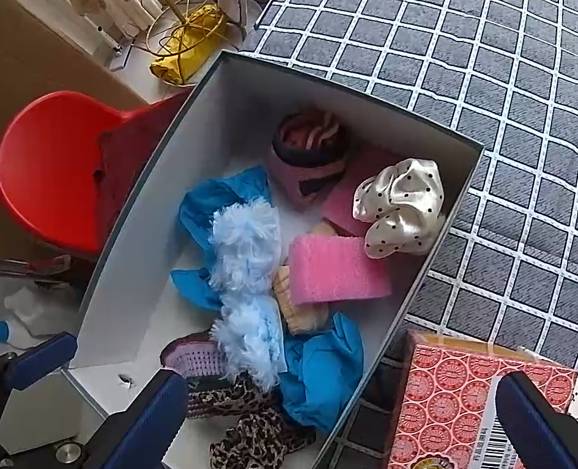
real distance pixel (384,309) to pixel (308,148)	13.3 centimeters.
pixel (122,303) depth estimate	29.9 centimeters.
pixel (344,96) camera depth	24.1 centimeters.
